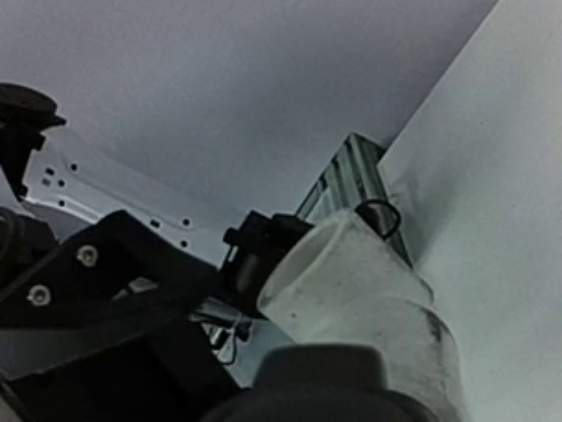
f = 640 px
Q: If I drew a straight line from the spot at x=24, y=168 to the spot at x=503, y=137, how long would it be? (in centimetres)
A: 40.7 centimetres
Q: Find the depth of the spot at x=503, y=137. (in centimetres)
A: 51.2 centimetres
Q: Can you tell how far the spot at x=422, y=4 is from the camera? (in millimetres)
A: 612 millimetres
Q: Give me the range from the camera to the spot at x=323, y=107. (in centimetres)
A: 68.5 centimetres
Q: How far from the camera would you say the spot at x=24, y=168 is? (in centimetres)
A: 51.5 centimetres
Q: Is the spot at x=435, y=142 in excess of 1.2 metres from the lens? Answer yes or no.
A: No
